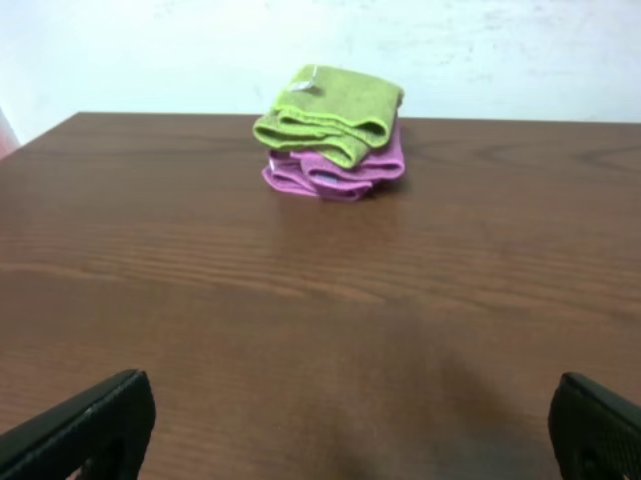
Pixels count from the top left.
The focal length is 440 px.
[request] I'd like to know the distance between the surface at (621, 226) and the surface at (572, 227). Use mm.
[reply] It's about 44mm.
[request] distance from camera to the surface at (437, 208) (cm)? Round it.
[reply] The depth is 41cm.
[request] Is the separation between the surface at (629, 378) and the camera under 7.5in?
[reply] No
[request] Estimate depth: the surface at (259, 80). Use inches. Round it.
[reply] The depth is 25in.
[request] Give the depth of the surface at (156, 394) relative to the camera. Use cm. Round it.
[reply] Its depth is about 28cm.
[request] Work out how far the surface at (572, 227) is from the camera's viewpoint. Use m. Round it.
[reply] Around 0.37m.
